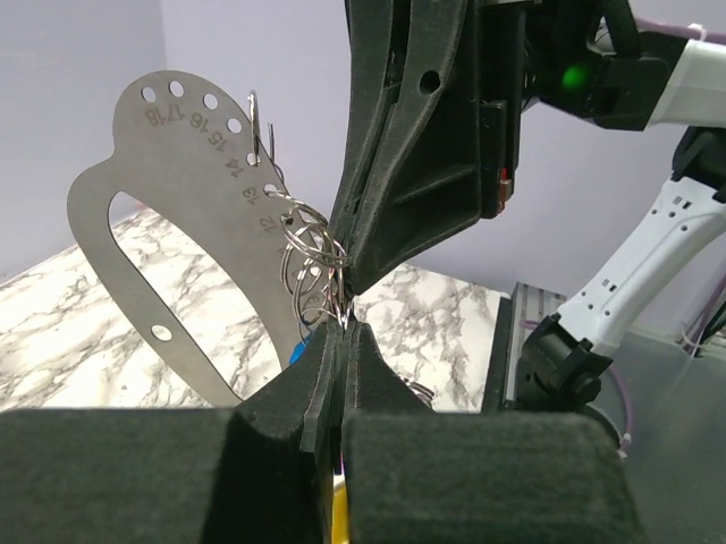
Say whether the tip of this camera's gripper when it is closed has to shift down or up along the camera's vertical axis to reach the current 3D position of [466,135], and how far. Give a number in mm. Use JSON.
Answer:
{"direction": "up", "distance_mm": 77}

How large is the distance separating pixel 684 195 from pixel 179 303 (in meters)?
0.651

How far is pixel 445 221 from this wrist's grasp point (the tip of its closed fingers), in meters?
0.075

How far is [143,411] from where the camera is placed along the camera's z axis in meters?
0.034

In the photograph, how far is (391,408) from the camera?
0.259 feet

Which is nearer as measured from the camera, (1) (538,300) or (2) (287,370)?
(2) (287,370)

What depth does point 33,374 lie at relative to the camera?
1.738 ft

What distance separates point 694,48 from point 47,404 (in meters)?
0.682

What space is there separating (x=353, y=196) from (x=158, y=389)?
18.85 inches

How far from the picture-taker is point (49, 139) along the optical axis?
0.666m

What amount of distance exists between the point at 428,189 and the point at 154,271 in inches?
26.07

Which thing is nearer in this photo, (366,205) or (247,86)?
(366,205)

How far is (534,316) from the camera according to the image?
0.766 meters

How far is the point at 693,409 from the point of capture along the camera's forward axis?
0.632 metres

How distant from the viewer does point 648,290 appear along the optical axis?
453 mm

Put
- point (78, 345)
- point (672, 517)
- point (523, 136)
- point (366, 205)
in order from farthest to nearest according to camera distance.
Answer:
point (523, 136) → point (78, 345) → point (672, 517) → point (366, 205)

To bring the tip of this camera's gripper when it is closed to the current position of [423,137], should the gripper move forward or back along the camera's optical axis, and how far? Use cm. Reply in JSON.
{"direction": "forward", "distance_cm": 2.8}

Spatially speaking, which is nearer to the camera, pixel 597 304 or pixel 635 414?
pixel 597 304

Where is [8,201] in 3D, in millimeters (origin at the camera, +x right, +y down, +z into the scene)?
(-519, -111, 637)

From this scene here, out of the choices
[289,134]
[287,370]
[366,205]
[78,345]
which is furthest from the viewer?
[289,134]

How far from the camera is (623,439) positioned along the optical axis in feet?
1.863

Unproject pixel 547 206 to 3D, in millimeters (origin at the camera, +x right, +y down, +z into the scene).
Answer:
(305, -120, 749)

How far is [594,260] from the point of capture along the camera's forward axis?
2.520ft

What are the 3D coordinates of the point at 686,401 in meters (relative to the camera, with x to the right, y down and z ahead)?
(0.470, 0.183, 0.646)

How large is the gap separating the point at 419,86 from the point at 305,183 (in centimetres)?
73.3

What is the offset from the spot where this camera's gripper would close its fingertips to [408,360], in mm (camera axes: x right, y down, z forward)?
(67, 101, 492)

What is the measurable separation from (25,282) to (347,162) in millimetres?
705
